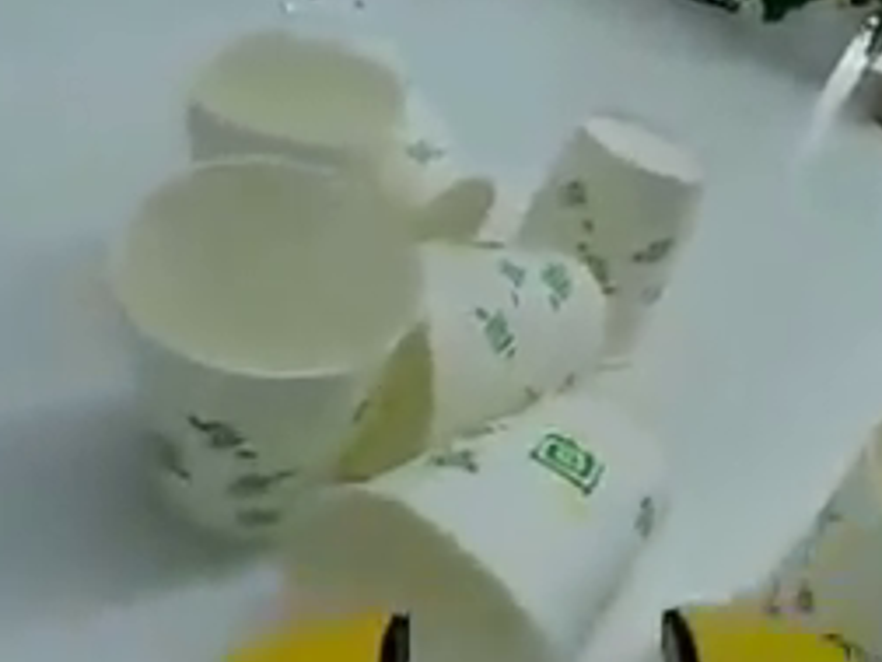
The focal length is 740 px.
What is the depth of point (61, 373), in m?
0.203
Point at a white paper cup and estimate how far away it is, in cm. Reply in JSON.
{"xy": [621, 197], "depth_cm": 26.0}
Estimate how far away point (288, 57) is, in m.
0.240
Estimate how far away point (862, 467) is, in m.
0.176
